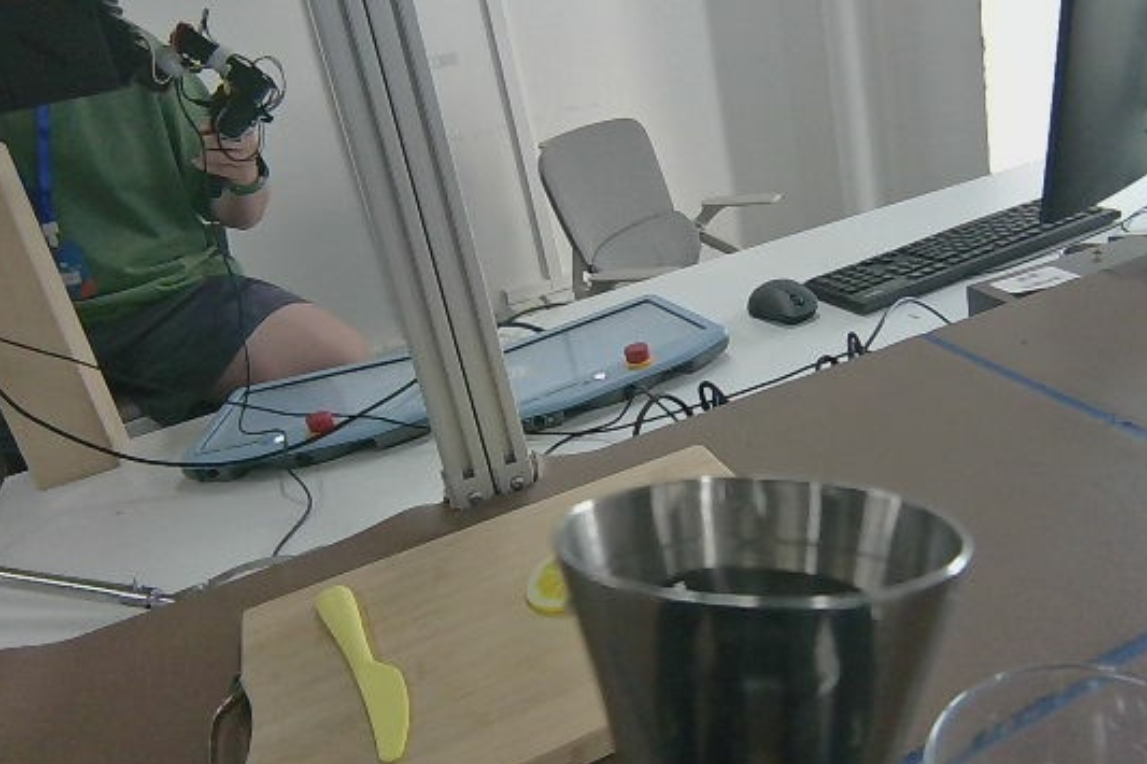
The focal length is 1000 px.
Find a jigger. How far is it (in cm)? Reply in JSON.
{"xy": [760, 614], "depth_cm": 17.4}
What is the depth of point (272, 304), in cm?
151.9
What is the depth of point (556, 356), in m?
1.23
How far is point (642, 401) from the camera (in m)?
1.13
